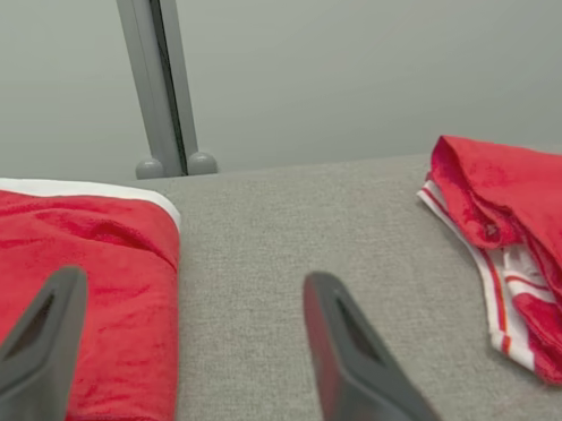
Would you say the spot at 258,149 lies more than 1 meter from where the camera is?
no
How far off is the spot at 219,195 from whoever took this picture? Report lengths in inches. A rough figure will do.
16 inches
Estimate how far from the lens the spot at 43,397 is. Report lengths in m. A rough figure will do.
0.08 meters
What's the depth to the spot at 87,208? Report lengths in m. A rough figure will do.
0.30 meters
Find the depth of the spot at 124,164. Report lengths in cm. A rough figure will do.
74 centimeters
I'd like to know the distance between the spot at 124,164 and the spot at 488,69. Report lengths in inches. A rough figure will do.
18 inches
